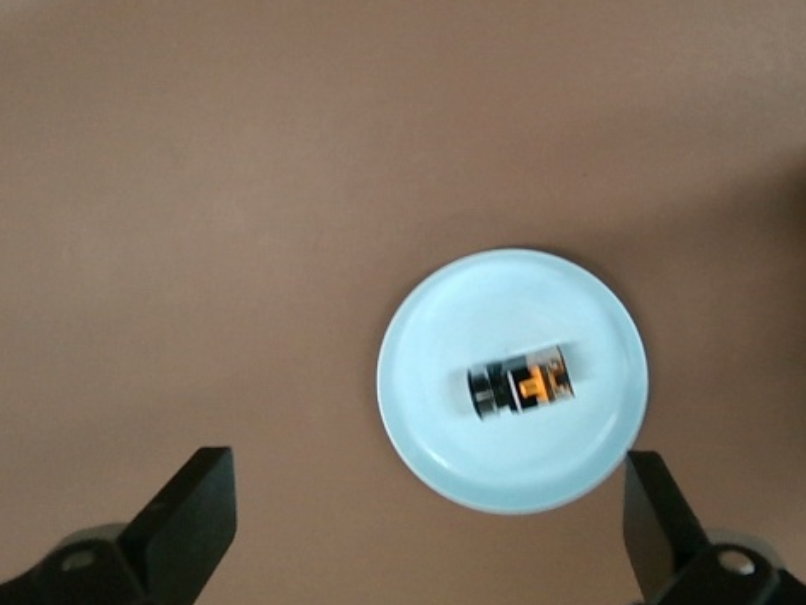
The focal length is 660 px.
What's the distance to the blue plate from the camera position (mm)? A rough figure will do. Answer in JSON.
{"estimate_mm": 462}
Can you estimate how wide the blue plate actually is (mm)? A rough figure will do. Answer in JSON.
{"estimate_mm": 186}
